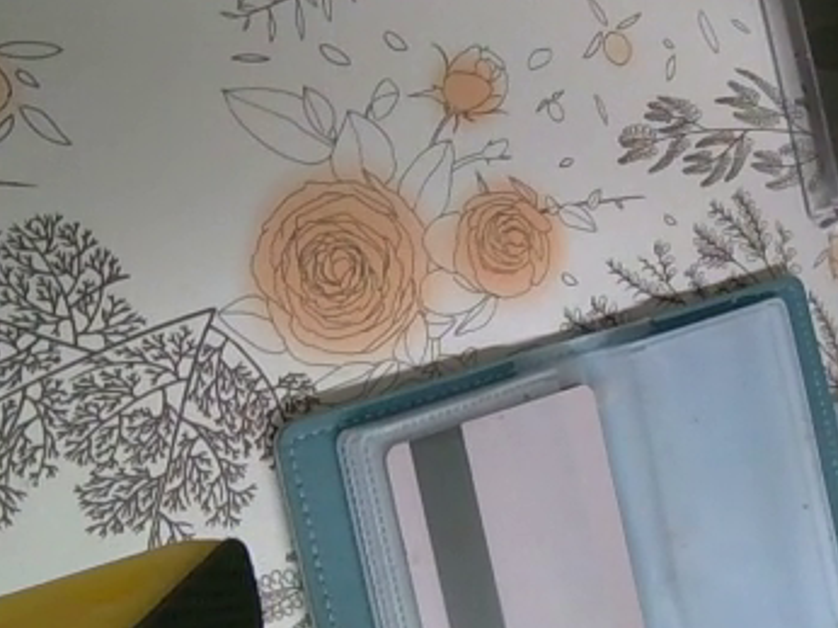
Only counting the approach direction, the pink card near (550, 600) is forward of the fingertip plane by 8.6 centimeters.
The side-to-side move that centers the gripper on the pink card near (550, 600) is 0.4 centimeters left.
Horizontally, the teal wallet near (323, 580) is offset from the gripper to the left.
The distance from the camera to the teal wallet near (323, 580) is 19.2 centimeters.
From the hand camera's perspective, the pink card near (550, 600) is offset from the gripper centerline by 9.5 centimeters down.
